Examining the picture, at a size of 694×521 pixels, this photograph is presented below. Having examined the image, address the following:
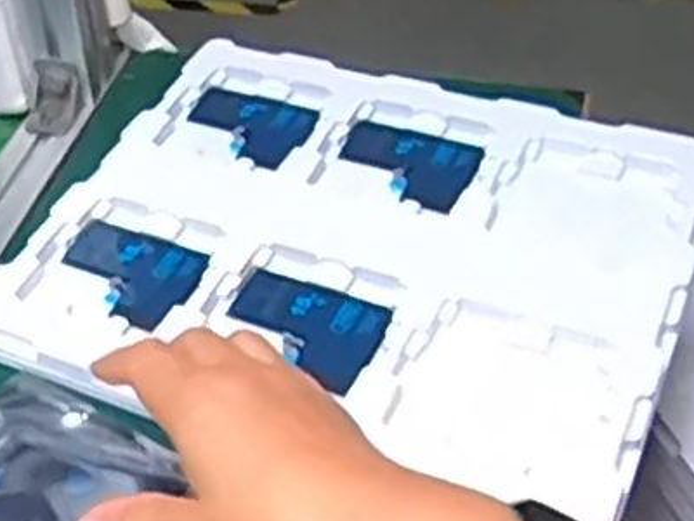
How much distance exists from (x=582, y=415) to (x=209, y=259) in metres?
0.197

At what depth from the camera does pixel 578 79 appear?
234.0 cm

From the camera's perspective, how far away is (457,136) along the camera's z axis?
0.652m

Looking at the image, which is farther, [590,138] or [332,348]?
[590,138]

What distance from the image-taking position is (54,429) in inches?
19.53

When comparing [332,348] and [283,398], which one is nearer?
[283,398]

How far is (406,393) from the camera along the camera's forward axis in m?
0.503

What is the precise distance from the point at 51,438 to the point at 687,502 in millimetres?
385

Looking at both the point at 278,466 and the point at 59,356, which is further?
the point at 59,356

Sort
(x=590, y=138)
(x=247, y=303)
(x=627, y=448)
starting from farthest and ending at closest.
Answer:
(x=590, y=138) → (x=247, y=303) → (x=627, y=448)

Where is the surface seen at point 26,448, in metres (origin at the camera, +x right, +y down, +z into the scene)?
(-0.143, 0.085, 0.483)

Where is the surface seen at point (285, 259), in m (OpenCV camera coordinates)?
(-0.032, 0.000, 0.570)

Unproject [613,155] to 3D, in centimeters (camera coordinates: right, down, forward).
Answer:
(14.4, -5.8, 63.4)

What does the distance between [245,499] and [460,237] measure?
0.834ft

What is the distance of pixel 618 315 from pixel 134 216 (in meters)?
0.251

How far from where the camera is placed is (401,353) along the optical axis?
0.522m

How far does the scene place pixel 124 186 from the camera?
60.6 centimetres

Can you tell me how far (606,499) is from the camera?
0.463 metres

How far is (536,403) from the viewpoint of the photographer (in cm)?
50.4

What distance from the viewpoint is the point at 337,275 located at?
0.562 meters

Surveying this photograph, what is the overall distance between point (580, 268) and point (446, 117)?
13.8 centimetres

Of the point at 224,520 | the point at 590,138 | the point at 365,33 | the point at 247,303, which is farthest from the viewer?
the point at 365,33

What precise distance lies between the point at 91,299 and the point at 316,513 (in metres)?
0.237
